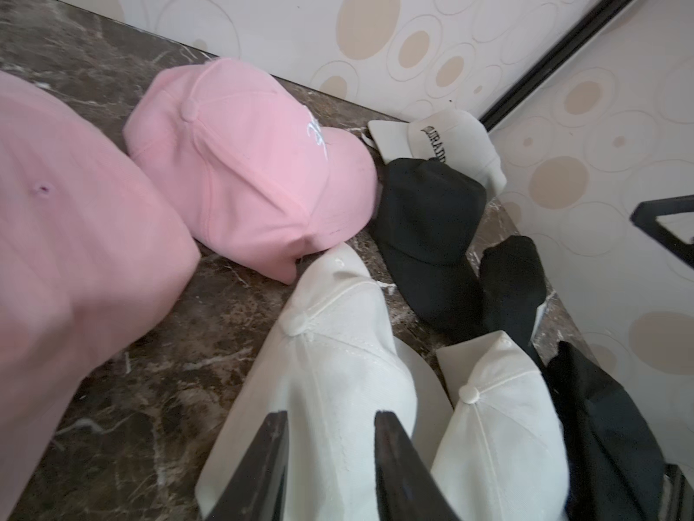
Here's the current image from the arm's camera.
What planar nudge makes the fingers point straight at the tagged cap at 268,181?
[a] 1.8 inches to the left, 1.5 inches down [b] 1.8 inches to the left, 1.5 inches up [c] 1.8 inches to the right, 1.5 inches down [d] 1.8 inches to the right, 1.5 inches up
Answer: b
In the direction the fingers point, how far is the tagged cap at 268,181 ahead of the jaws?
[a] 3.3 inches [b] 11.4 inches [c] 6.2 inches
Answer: c
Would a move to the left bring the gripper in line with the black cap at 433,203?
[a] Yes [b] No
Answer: b
